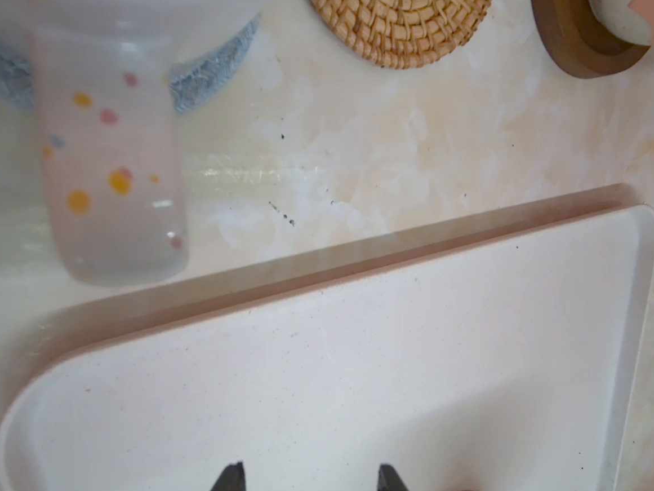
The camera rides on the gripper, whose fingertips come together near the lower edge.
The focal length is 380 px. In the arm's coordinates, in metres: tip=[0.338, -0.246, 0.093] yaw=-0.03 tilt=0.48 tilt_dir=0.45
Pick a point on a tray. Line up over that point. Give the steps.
Tray: pixel (420, 346)
Going straight down, the gripper lands at: (237, 350)
Offset right in the picture ≈ 0.100 m
Offset up in the picture ≈ -0.018 m
Picture right, in the arm's axes = (cos(yaw), sin(yaw)) = (cos(-0.03), sin(-0.03)) = (1.000, -0.030)
Picture up, in the arm's axes = (-sin(yaw), cos(yaw)) = (0.030, 1.000)
Move = offset right · picture right + offset up · picture up = 0.100 · (1.000, -0.030) + (-0.018) · (0.030, 1.000) = (0.099, -0.021) m
New position = tip + move = (0.338, -0.246) + (0.099, -0.021) = (0.437, -0.267) m
Length of the move = √(0.099² + (-0.021)²) = 0.101 m
Lined up before moving (within 0.02 m)? 0.101 ≥ 0.02, so no
